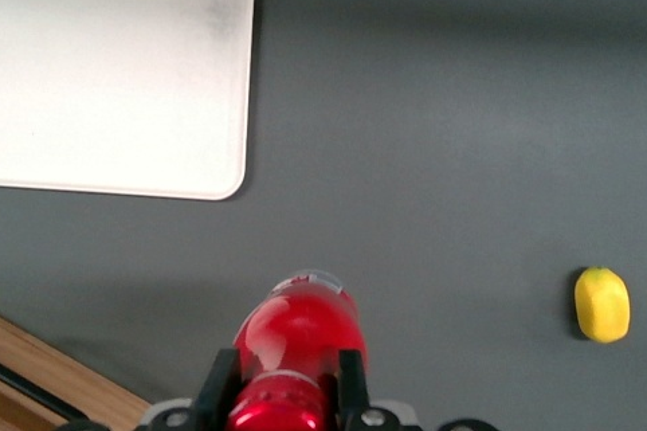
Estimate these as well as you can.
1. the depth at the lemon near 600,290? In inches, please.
21 in.
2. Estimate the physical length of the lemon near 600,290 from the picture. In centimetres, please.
8 cm.
